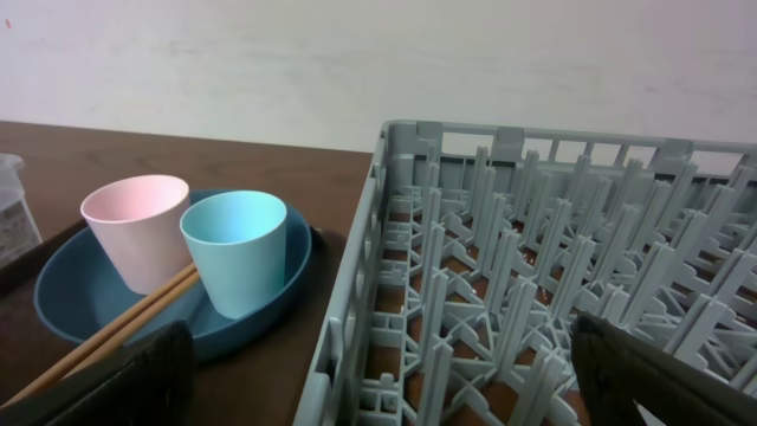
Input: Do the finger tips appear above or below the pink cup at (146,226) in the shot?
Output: Below.
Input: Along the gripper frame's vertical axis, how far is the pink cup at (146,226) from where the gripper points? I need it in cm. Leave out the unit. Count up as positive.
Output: -5.6
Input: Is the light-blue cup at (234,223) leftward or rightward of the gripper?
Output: left
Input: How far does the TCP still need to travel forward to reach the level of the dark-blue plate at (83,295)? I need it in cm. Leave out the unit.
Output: 17.5
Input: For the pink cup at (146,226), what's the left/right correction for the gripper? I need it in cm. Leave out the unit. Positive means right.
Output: -17.0
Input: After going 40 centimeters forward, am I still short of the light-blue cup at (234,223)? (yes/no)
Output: No.
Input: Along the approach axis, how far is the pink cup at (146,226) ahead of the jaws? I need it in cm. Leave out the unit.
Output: 17.9
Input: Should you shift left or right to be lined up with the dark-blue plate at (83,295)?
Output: left
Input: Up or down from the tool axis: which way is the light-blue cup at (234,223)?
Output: down
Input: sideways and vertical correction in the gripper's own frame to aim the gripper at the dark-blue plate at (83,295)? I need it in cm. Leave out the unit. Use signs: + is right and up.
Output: [-23.4, -11.6]
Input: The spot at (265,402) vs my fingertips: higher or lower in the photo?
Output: Lower.
